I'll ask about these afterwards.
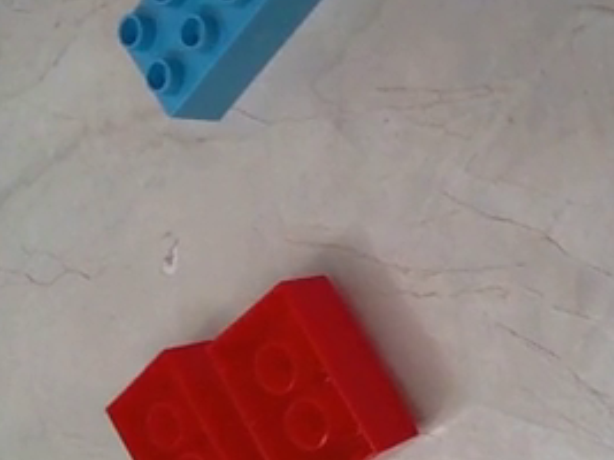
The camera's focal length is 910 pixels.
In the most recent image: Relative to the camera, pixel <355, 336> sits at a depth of 227 millimeters.
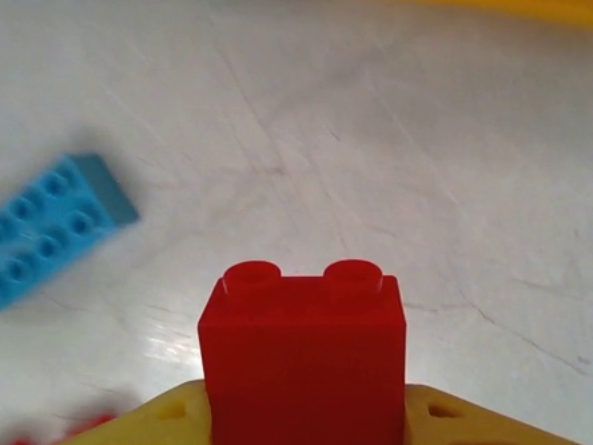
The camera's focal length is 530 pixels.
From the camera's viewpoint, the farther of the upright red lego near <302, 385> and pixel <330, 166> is pixel <330, 166>.
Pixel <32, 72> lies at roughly 199 millimeters from the camera.
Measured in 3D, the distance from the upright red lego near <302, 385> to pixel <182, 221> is 128 millimeters.
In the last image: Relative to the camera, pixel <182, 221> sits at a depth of 199 millimeters.
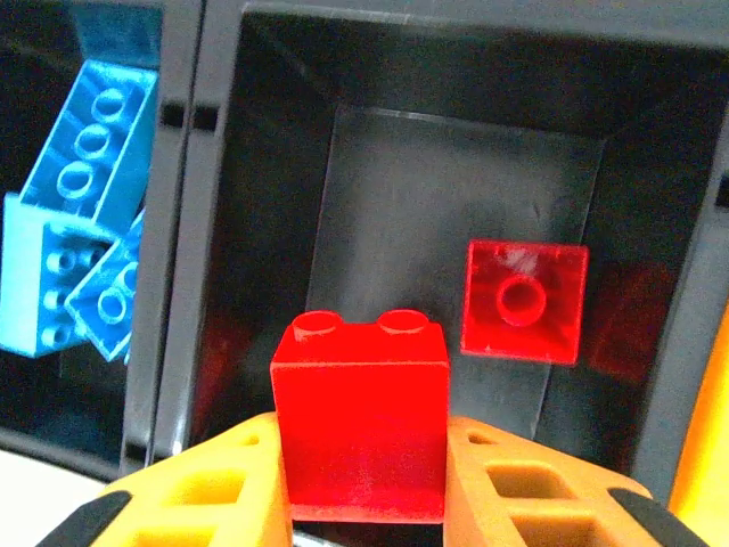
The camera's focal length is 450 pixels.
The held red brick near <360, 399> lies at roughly 79 millimeters from the camera.
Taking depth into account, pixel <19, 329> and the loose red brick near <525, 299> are 196 millimeters apart.
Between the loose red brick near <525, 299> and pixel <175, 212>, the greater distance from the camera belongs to the loose red brick near <525, 299>.
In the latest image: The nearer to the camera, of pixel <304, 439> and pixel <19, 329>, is pixel <304, 439>.
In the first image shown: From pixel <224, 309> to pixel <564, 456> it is 107 millimeters.
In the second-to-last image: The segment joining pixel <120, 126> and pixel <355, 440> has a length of 153 millimeters.
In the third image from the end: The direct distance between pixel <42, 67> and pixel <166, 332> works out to 100 millimeters.
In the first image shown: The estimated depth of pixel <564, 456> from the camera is 202 millimeters.
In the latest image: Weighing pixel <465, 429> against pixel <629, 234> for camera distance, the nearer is pixel <465, 429>.
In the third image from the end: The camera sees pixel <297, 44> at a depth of 243 millimeters.
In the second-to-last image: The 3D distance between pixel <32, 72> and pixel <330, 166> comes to 119 millimeters.
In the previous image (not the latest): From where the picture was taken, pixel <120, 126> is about 196 millimeters away.
